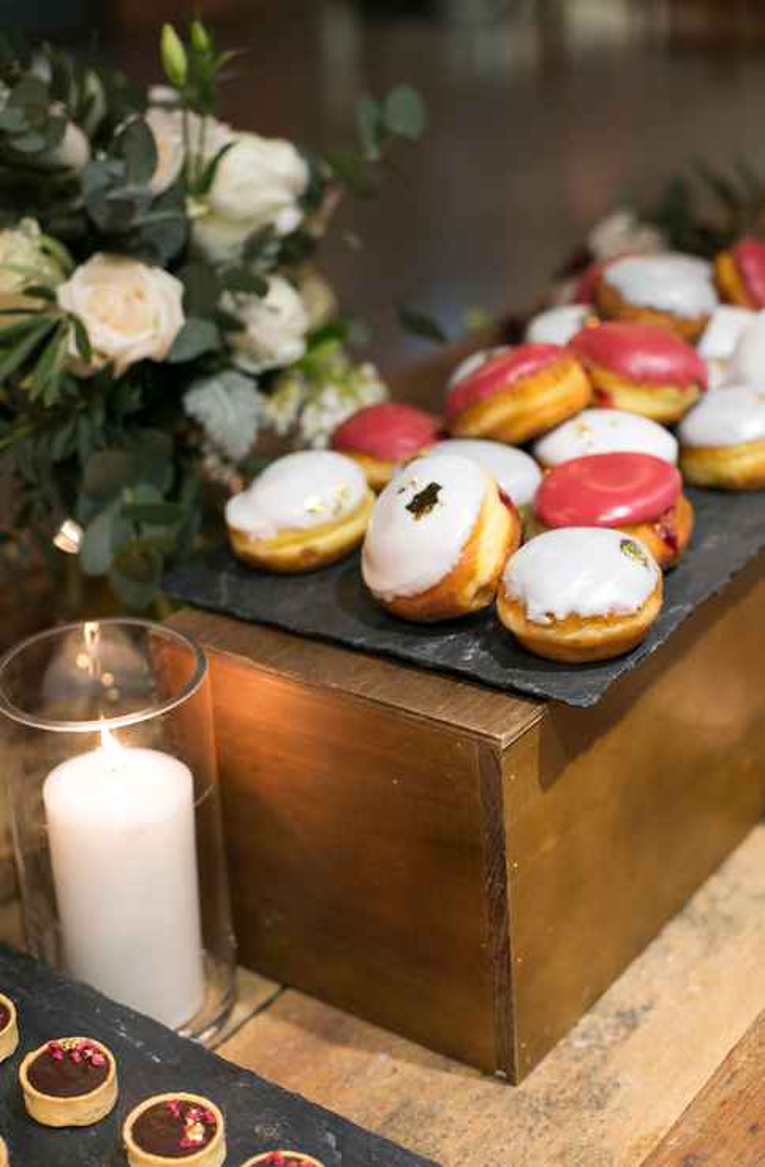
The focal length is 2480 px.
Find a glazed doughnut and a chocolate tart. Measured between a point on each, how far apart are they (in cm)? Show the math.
Glazed doughnut: at (438, 540), depth ~ 121.1 cm
Chocolate tart: at (68, 1082), depth ~ 110.3 cm
Difference in the image plane ~ 29.5 cm
Depth difference = 121.1 - 110.3 = 10.8 cm
Distance = sqrt(difference in the image plane**2 + depth difference**2) = sqrt(29.5**2 + 10.8**2) = 31.4 cm
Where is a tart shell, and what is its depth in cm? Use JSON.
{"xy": [73, 1104], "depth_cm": 109.1}
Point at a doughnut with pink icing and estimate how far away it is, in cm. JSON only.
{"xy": [620, 500], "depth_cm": 125.4}
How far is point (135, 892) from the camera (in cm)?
123.2
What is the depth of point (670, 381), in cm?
137.7
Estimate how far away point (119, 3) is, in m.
1.668
